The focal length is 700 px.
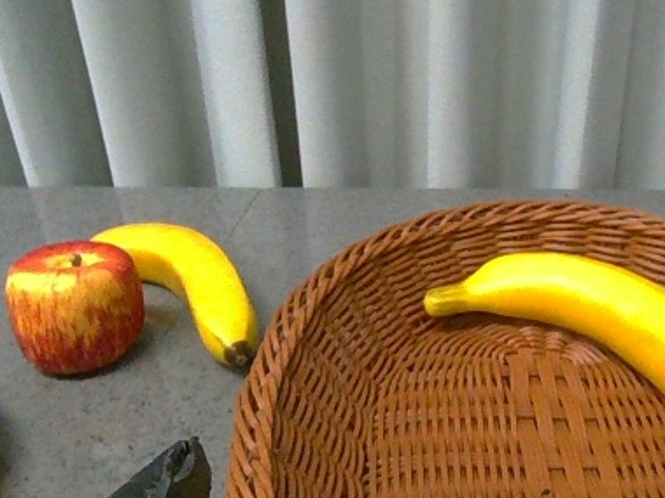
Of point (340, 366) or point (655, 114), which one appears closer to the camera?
point (340, 366)

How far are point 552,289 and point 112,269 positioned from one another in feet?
0.772

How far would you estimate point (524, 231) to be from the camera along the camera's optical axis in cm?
39.5

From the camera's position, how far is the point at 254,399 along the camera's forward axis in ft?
0.870

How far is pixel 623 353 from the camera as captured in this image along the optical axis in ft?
1.092

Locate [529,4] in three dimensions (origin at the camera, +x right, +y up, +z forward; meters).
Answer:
(0.163, 0.203, 0.576)

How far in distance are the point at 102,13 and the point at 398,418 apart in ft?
1.455

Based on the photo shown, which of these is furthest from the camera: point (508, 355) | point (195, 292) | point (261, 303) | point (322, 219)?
point (322, 219)

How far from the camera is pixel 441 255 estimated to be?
0.391 m

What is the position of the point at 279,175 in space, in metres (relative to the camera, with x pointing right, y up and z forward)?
(-0.047, 0.066, 0.650)

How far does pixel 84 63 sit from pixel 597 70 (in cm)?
44.8

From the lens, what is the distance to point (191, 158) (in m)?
0.687

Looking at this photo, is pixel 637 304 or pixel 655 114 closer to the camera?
pixel 637 304

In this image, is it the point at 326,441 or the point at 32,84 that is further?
the point at 32,84

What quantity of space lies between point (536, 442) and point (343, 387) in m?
0.092

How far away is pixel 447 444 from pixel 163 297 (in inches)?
9.15

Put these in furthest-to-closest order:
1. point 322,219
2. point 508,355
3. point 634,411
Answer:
point 322,219
point 508,355
point 634,411

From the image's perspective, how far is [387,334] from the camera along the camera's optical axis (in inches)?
14.47

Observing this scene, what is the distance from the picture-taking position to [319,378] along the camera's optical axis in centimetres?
31.0

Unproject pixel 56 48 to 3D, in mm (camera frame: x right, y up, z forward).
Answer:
(-235, 172, 642)

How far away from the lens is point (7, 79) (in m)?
0.630

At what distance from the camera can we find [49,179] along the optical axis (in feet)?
2.219

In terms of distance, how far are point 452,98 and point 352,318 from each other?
302 mm
